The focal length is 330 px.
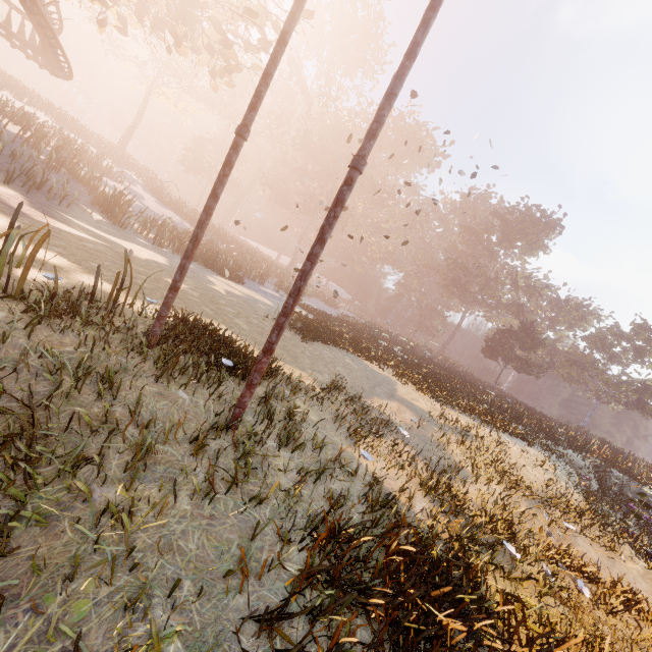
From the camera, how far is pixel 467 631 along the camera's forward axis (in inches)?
129

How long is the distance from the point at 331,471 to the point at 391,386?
885cm

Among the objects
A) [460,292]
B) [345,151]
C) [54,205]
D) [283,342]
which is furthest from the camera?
[345,151]

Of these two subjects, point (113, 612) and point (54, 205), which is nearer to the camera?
point (113, 612)

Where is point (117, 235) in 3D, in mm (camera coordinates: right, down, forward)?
(-9476, -4101, 14828)

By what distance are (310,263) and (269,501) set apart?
2813mm

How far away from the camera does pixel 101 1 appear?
13508mm

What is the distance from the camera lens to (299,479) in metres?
4.19

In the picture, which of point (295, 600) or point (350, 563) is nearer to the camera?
point (295, 600)

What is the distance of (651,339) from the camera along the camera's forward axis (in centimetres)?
4228

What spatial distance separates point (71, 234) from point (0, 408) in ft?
33.2

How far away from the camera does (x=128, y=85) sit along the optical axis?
66.7 meters

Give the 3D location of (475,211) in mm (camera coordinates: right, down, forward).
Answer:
(29114, -22357, 63594)

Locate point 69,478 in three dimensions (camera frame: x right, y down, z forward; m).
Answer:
(-2.27, 1.35, 2.89)

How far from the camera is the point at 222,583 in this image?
8.39 ft

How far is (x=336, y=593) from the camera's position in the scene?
270 cm

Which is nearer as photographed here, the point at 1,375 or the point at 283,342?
the point at 1,375

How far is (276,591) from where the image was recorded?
8.79 ft

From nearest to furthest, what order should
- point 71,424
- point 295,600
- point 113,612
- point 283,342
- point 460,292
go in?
point 113,612 → point 295,600 → point 71,424 → point 283,342 → point 460,292

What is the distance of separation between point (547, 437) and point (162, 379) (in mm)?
22332

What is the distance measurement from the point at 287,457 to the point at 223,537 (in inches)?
64.8

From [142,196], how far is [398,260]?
5930 centimetres

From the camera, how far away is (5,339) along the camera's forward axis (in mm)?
3807
